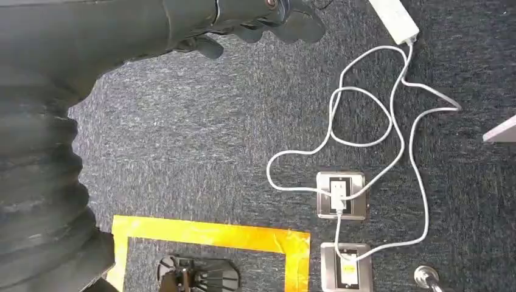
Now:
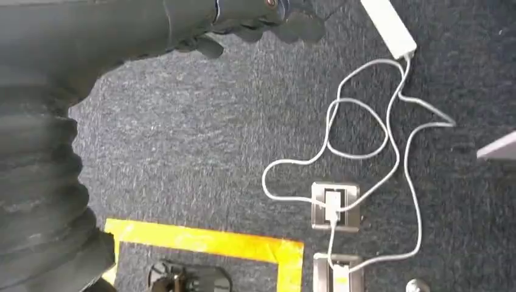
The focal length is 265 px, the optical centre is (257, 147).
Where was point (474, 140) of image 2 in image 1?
[479, 123]
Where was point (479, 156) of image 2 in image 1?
[485, 139]
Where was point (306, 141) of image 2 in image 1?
[309, 131]
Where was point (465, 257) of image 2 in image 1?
[473, 241]
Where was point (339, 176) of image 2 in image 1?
[343, 165]
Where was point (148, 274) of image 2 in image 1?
[157, 268]
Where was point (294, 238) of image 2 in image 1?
[300, 228]
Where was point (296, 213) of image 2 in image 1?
[302, 203]
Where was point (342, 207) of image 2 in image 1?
[347, 196]
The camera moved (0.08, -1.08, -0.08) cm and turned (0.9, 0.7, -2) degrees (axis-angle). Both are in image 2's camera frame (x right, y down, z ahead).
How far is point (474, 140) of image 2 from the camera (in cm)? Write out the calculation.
In image 1: (479, 123)
Lens distortion: small
Without the rotation = (479, 123) rotated by (-0.9, -0.7, 2) degrees = (474, 135)
Disparity in y = 135 − 140 = -5 px, too small to triangulate
Estimated depth ≈ 65.9 cm
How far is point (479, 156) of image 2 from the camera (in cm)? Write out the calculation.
In image 1: (485, 139)
Lens distortion: small
Without the rotation = (485, 139) rotated by (-0.9, -0.7, 2) degrees = (479, 151)
Disparity in y = 151 − 156 = -5 px, too small to triangulate
Estimated depth ≈ 64.2 cm
